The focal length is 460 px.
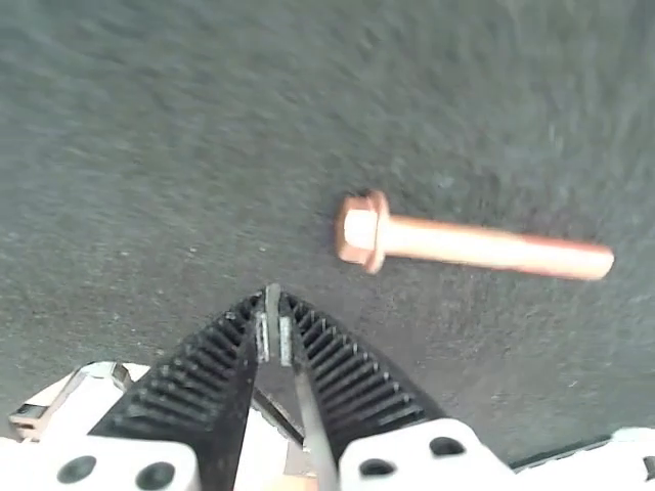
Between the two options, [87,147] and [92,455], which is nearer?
[92,455]

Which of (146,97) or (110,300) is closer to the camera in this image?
(146,97)

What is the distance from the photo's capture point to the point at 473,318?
0.510ft

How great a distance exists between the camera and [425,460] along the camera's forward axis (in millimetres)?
75

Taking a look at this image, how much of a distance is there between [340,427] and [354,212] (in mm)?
59

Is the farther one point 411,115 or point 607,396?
point 607,396

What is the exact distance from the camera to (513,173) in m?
0.122

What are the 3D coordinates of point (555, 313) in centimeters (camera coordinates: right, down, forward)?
(7.4, 2.3, 15.0)

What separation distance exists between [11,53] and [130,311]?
8.9 cm

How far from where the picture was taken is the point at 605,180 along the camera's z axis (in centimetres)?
12.0

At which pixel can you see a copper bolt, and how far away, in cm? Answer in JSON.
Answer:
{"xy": [471, 239], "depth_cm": 13.1}

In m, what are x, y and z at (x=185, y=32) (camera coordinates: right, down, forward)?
(-0.034, -0.050, 0.111)

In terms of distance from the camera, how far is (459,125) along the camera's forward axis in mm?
116

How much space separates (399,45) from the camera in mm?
108

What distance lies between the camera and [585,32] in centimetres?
10.2

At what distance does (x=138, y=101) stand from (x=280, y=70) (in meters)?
0.039

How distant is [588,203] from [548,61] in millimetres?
41

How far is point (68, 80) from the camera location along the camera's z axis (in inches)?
4.76
